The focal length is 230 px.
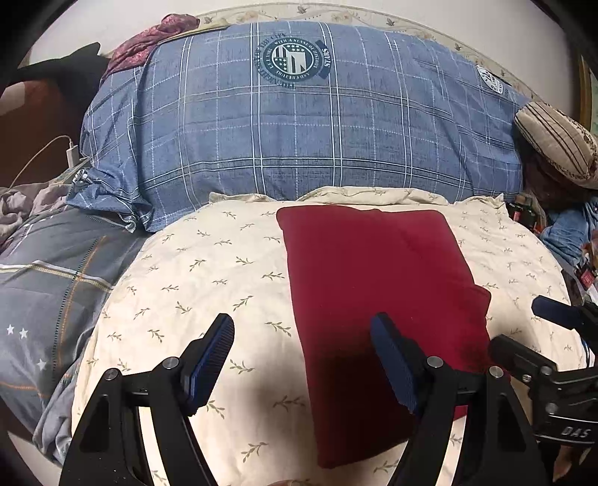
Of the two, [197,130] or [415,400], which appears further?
[197,130]

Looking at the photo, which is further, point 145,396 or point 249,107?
point 249,107

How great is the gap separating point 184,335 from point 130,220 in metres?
0.26

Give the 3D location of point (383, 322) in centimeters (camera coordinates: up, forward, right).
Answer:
(-3.0, 9.4, 3.6)

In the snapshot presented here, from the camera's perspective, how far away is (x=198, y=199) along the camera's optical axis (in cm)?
32.1

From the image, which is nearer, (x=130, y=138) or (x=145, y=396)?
(x=145, y=396)

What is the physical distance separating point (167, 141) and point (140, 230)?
0.16 m

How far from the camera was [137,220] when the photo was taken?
0.32 metres

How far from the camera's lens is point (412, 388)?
0.06 metres

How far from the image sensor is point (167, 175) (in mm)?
310

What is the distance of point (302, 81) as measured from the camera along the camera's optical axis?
300mm

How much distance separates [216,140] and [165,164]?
3.65 inches

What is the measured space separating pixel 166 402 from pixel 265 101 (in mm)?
381

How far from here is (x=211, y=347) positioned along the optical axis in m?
0.09

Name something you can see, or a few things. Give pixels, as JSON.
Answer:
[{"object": "white charger cable", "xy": [72, 156]}, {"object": "striped cushion", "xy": [557, 142]}, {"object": "large blue checked pillow", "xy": [299, 131]}, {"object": "dark red garment", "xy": [378, 284]}, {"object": "cream leaf-print pillow", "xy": [209, 284]}]

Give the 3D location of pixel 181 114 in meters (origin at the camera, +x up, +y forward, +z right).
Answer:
(0.220, 0.284, -0.189)

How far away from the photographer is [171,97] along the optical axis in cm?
27.5

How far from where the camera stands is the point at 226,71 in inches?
10.51
